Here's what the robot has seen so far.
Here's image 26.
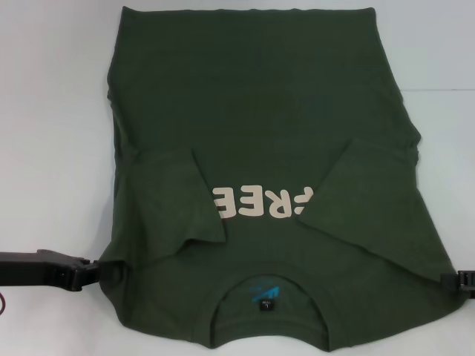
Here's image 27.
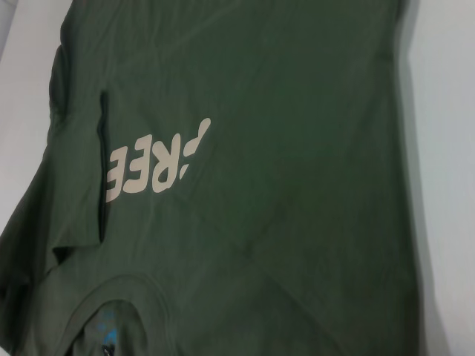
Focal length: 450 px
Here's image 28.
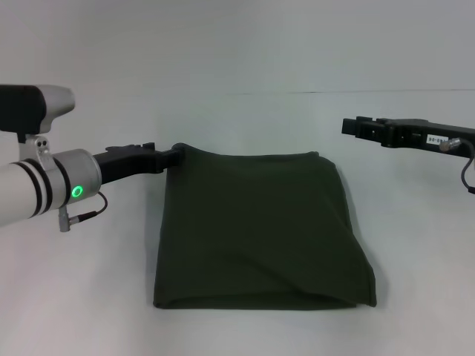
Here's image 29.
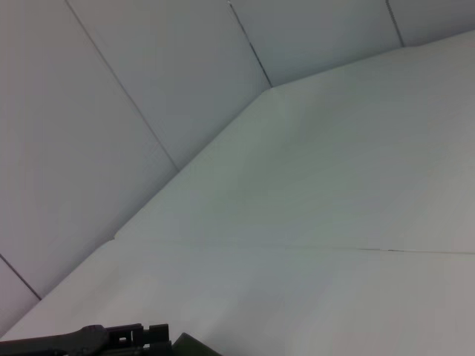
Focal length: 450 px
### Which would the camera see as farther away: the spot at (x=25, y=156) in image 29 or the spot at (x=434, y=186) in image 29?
spot at (x=25, y=156) in image 29

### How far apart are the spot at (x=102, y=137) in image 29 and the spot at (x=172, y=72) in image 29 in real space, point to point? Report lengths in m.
0.227

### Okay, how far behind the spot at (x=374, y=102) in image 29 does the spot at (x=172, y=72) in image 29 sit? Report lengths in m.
0.236

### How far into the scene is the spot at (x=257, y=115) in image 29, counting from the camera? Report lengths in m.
1.053

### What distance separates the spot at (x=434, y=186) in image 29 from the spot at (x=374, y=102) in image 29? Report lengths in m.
0.312

